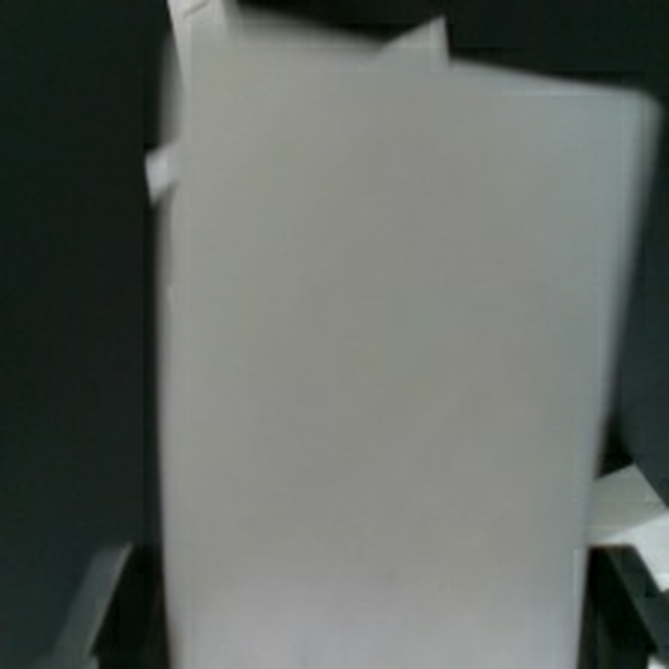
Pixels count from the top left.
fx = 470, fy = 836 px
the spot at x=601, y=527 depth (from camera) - 21 centimeters
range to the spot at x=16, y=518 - 23 centimeters
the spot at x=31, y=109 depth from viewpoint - 20 centimeters
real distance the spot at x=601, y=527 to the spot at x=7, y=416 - 28 centimeters
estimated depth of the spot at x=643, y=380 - 23 centimeters
